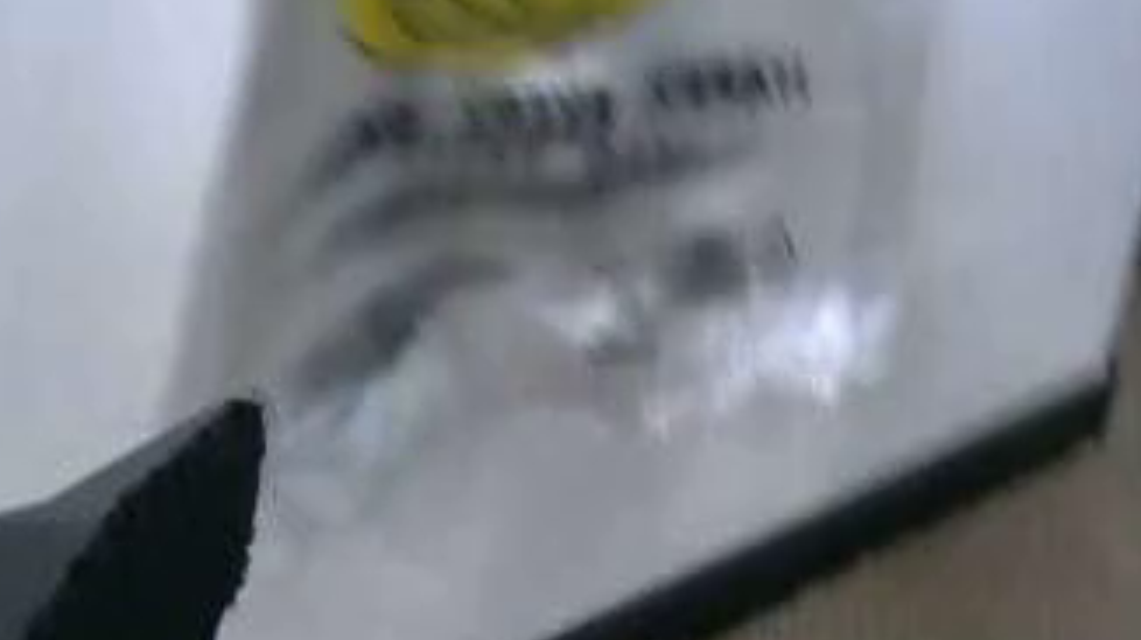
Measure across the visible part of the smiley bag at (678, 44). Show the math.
Actual size ≈ 27.7 cm
Opposite edges: (252, 25), (927, 56)
Size in the image = √((927 − 252)² + (56 − 25)²) = 676 px
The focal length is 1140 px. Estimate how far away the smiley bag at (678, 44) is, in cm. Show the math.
Depth = focal length × actual size / size in the image = 1140 × 27.7 / 676 = 46.7 cm
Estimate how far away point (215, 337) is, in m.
0.450
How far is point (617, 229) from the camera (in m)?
0.501
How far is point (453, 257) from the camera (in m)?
0.487
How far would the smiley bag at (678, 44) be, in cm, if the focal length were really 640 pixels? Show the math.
Depth = focal length × actual size / size in the image = 640 × 27.7 / 676 = 26.2 cm
